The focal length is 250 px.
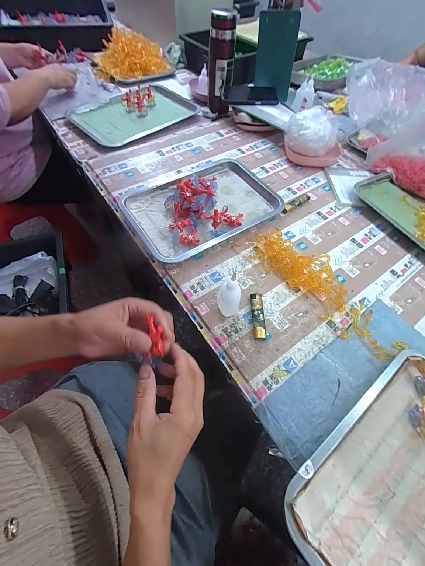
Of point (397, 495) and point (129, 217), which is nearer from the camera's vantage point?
point (397, 495)

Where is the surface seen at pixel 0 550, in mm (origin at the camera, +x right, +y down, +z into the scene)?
(-173, 219, 202)

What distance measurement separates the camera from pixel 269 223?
0.524m

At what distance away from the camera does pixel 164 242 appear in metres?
0.478

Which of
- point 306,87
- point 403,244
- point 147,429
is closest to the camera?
point 147,429

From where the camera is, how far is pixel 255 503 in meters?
0.806

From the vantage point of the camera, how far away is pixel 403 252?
0.500 meters

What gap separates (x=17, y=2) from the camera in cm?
120.7

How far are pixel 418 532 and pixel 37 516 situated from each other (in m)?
0.404

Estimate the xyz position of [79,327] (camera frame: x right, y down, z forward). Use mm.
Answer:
(-151, 51, 281)

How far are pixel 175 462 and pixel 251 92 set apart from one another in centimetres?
90.5

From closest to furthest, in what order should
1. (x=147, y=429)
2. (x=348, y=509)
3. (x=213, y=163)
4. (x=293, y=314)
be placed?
(x=147, y=429) → (x=348, y=509) → (x=293, y=314) → (x=213, y=163)

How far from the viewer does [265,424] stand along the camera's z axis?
32.8 cm

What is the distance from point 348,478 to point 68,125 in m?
1.013

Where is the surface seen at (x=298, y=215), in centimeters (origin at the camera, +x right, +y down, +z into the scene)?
(18.8, -14.7, 53.8)

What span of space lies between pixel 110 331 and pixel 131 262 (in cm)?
116.2

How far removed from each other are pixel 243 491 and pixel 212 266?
2.699 ft

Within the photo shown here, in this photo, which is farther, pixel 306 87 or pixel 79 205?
pixel 79 205

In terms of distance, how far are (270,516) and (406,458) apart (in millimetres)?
705

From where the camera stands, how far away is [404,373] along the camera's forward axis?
0.366 meters

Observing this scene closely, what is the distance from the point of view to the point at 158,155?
0.632m

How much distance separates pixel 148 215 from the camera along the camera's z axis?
0.512 metres

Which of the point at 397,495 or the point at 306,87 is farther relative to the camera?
the point at 306,87
